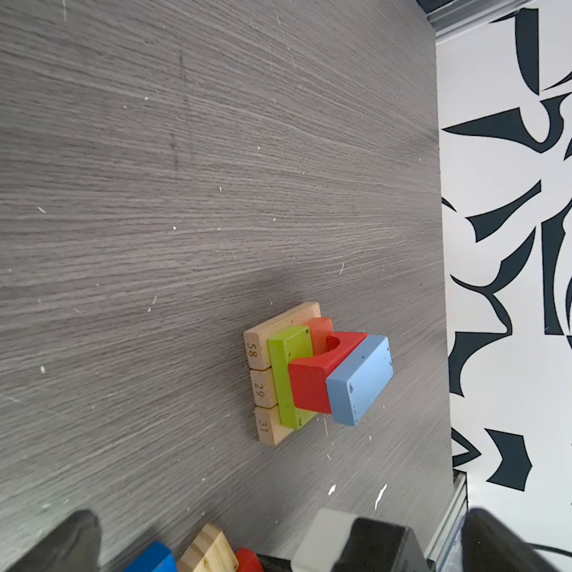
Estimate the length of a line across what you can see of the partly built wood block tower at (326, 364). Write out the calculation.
Physical span: about 9.3 cm
Endpoints: (251, 383), (389, 349)
Span in the image = sqrt((389 - 251)^2 + (383 - 349)^2) = 142 px
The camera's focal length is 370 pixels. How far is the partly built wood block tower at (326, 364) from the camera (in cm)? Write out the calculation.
Depth = focal length * physical span / span in the image = 370 * 9.3 / 142 = 24.2 cm
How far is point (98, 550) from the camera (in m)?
0.098
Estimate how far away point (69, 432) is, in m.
0.166
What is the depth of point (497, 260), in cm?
61.8
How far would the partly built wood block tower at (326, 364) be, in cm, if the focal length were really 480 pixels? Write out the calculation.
Depth = focal length * physical span / span in the image = 480 * 9.3 / 142 = 31.4 cm
